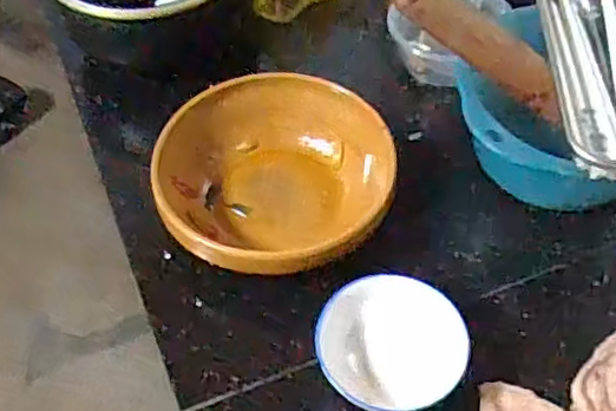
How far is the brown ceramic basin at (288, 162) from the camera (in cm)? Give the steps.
Opposite edges: (150, 172), (396, 172)
Actual size ~ 23.9 cm
Size in the image = 396 - 150 = 246 px
Focal length ~ 720 px
Depth = focal length * actual size / size in the image = 720 * 23.9 / 246 = 70.0 cm
